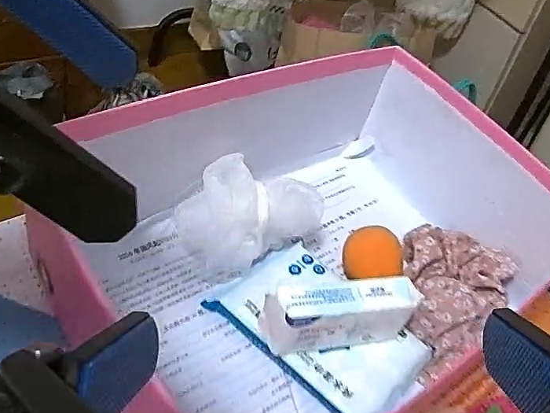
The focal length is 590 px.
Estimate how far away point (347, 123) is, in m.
0.47
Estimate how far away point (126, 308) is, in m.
0.34
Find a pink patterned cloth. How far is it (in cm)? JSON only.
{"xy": [462, 275], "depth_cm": 39.3}
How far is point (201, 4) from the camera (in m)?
1.55
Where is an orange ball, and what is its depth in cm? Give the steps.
Position in the image: (370, 251)
Edge pixels: (343, 255), (402, 249)
Apparent size = √((402 - 343)² + (255 - 249)²) = 59 px
True size ≈ 4.0 cm
Distance = focal length · true size / apparent size = 590 · 4.0 / 59 = 40.0 cm
